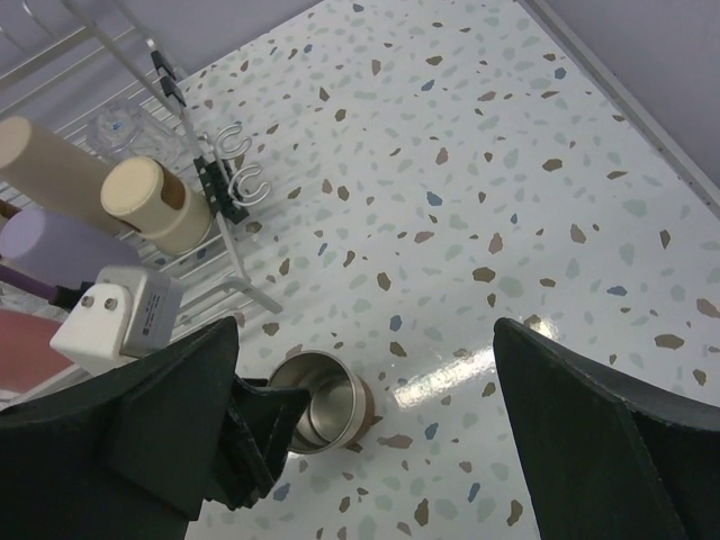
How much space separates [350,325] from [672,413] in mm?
379

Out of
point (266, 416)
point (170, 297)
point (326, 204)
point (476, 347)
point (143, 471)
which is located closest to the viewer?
point (143, 471)

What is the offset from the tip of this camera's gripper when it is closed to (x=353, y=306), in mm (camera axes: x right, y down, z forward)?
(-14, 12, 298)

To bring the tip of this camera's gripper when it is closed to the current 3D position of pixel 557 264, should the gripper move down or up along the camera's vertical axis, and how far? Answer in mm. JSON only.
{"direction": "up", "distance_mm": 29}

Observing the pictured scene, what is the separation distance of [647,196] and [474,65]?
24.4cm

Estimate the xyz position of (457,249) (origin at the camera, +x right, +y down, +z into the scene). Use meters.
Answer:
(0.088, -0.027, 0.440)

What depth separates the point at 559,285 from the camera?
1.317 feet

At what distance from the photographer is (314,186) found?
1.684 feet

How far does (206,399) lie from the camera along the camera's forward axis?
0.400 feet

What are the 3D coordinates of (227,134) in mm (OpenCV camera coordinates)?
(-185, -187, 579)

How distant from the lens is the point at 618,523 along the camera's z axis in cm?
7.6

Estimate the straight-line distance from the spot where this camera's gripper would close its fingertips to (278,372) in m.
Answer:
0.233

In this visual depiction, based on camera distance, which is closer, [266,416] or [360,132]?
[266,416]

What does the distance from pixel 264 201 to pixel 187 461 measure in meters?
0.443

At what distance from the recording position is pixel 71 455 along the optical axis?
68mm

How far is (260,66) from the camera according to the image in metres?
0.611

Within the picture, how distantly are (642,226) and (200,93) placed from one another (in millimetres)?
579

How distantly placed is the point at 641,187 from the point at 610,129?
7.2cm

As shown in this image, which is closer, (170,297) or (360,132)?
(170,297)

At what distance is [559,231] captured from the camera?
41.9cm

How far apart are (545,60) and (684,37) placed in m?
0.134

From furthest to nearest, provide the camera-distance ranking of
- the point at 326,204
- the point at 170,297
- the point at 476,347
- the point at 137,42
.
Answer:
the point at 137,42 → the point at 326,204 → the point at 476,347 → the point at 170,297

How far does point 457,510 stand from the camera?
0.359 meters

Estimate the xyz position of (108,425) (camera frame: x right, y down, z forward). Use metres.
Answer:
(-0.046, 0.027, 0.078)

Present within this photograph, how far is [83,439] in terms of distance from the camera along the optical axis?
0.071m

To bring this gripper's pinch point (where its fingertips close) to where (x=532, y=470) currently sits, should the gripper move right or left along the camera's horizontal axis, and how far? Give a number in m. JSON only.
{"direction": "right", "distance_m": 0.044}
